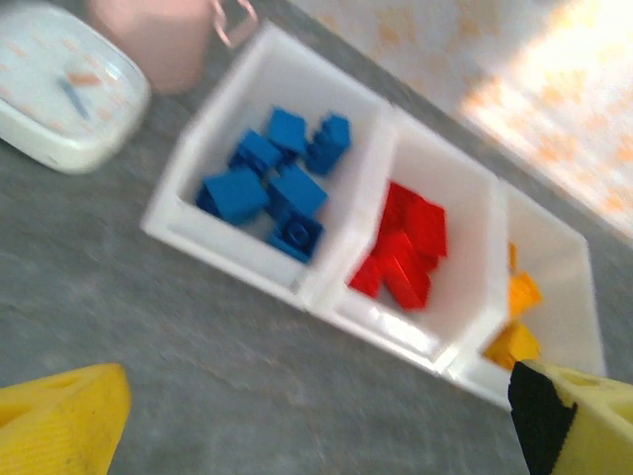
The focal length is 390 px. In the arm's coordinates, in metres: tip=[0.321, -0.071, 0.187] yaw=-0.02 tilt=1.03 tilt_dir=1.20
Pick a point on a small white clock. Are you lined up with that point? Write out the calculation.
Small white clock: pixel (59, 94)
Spot straight below the gripper: (174, 419)
Gap right in the image ≈ -0.107 m
Gap up in the image ≈ 0.184 m
Image right, in the arm's axes = (cos(yaw), sin(yaw)) = (cos(-0.02), sin(-0.02)) = (1.000, -0.020)
Image up, in the arm's axes = (-sin(yaw), cos(yaw)) = (0.020, 1.000)
Move = gap right · image right + gap up · image up = -0.107 · (1.000, -0.020) + 0.184 · (0.020, 1.000) = (-0.103, 0.186) m
New position = tip + move = (0.321, -0.071) + (-0.103, 0.186) = (0.218, 0.115) m
Distance to move = √((-0.103)² + 0.186²) = 0.213 m
Lined up (within 0.02 m)? 0.213 ≥ 0.02, so no
